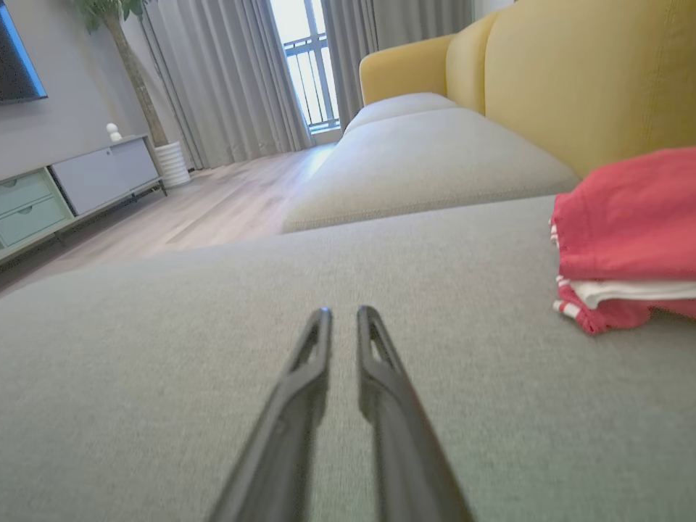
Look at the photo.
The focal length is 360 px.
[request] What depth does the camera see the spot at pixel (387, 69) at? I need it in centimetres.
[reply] 253.2 cm
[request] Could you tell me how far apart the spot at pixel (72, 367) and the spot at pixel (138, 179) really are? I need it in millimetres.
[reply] 2827 mm
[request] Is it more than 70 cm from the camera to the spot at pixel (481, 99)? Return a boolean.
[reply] true
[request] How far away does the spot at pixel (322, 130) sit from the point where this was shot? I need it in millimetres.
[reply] 3716 mm
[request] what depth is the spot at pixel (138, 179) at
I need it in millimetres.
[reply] 2672 mm
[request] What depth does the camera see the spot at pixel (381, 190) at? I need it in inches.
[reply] 25.9 in
